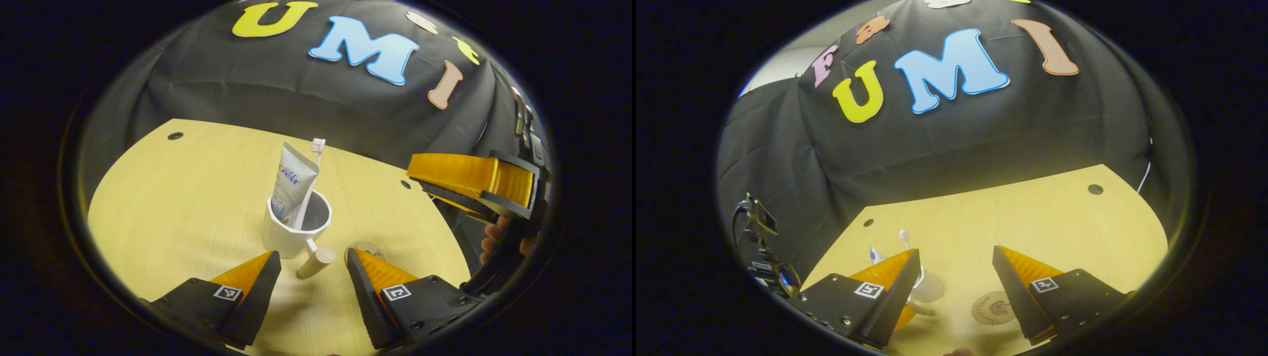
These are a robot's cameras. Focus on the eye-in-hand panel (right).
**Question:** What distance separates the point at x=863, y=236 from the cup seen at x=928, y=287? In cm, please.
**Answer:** Approximately 43.2 centimetres.

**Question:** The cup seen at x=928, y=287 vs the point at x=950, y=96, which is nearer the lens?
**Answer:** The cup seen at x=928, y=287.

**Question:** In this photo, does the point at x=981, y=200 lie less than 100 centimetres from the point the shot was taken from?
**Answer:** Yes.

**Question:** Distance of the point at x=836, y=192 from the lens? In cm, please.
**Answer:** Approximately 79.7 centimetres.

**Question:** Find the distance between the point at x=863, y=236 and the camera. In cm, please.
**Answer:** Approximately 51.2 centimetres.

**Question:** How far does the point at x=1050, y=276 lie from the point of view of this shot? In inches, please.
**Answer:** Approximately 2.7 inches.

